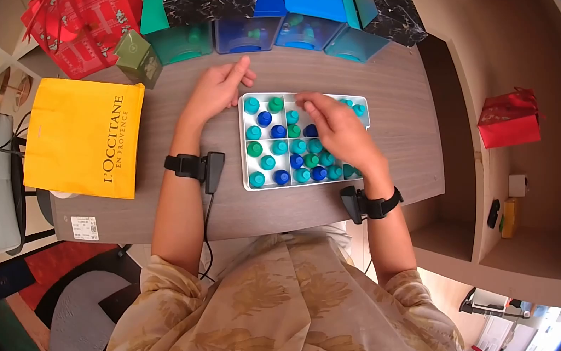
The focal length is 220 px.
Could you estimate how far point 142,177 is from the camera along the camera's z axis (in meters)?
0.341

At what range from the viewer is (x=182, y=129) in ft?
1.030

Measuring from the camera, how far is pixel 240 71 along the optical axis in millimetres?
317

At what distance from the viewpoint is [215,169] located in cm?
34.6

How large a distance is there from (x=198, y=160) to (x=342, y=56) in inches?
15.19

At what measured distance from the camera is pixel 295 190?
0.410 m

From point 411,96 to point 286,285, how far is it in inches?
21.67

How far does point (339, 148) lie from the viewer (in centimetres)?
30.8

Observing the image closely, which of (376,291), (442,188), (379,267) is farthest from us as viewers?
(442,188)

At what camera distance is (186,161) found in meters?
0.316

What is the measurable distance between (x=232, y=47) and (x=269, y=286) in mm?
426

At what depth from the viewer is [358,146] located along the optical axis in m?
0.300

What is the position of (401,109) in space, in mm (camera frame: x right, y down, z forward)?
(314, -165, 479)

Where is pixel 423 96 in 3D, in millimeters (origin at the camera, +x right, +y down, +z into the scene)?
(418, -223, 502)

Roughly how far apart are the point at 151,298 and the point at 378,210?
13.97 inches

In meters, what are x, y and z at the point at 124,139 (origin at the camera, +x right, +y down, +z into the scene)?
(-0.245, -0.053, 0.275)

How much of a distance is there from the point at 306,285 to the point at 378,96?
0.438 m

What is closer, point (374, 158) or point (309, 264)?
point (374, 158)

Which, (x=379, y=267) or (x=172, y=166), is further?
(x=379, y=267)

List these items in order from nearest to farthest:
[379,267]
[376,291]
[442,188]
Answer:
[376,291] < [379,267] < [442,188]

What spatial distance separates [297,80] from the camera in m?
0.416

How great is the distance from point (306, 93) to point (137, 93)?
282 millimetres
